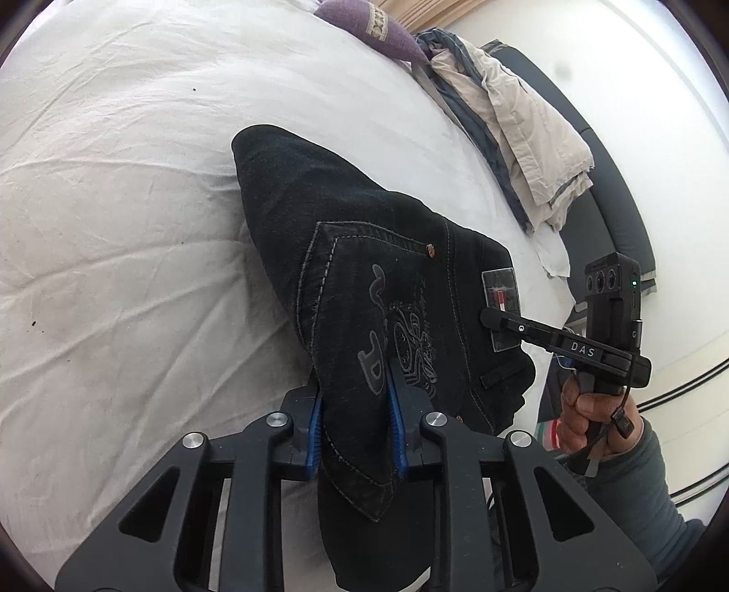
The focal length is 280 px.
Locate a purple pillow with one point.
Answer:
[364,22]

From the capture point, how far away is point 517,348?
198 mm

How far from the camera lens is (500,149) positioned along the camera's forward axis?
85.9 centimetres

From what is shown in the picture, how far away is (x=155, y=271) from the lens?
11.4 centimetres

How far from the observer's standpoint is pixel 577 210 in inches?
53.47

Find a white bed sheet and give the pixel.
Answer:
[114,227]

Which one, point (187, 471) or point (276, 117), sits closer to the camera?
point (187, 471)

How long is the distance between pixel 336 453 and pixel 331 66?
508mm

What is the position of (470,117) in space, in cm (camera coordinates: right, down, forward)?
(43.6, -65.9, 84.7)

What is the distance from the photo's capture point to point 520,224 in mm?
939

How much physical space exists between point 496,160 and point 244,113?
3.370 feet

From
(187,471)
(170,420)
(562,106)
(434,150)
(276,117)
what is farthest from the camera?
(562,106)

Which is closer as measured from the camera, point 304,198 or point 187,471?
point 187,471

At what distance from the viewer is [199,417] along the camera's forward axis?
10.6 centimetres

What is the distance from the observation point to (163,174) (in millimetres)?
129

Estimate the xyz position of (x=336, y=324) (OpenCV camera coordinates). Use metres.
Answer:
(-0.006, 0.011, 0.102)

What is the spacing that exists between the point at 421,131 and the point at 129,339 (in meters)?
0.58

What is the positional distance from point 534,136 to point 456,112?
31.7 centimetres

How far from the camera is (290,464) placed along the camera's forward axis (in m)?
0.06
